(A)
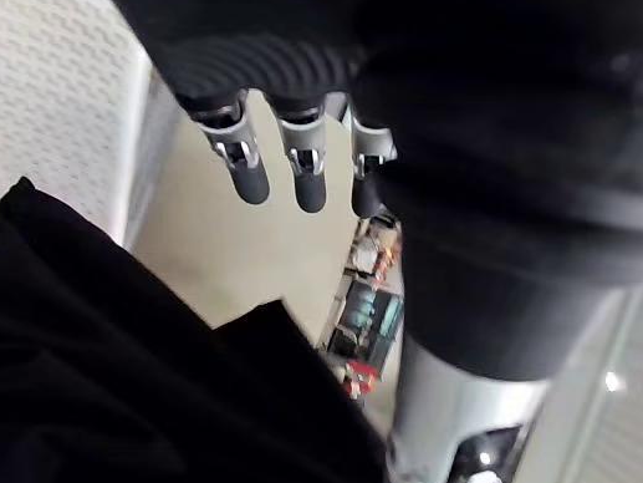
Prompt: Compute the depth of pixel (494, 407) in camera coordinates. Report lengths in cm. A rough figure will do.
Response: 6 cm.

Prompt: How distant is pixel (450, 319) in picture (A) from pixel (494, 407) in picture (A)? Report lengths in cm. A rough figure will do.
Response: 2 cm.

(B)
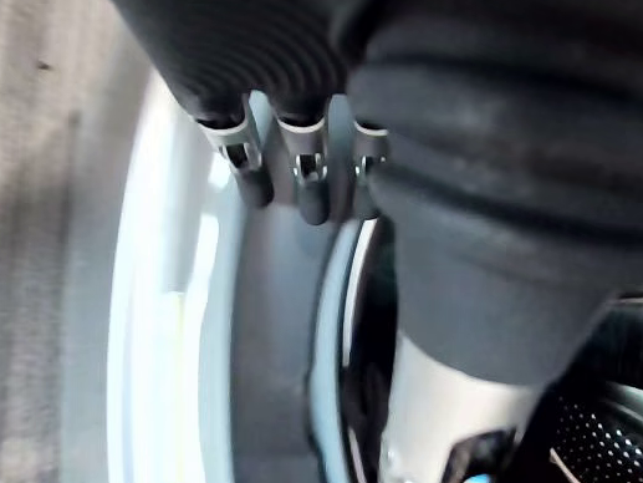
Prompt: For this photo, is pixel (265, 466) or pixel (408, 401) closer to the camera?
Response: Pixel (408, 401).

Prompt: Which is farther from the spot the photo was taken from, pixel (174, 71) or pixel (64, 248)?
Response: Pixel (64, 248).

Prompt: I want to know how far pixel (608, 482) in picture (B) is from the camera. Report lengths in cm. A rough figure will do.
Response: 44 cm.

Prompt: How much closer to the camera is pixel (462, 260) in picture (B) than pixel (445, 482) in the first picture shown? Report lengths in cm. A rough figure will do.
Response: 3 cm.

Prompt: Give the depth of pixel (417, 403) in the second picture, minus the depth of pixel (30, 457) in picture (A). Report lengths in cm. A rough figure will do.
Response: -10 cm.

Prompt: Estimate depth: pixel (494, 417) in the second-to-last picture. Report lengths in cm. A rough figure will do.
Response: 6 cm.

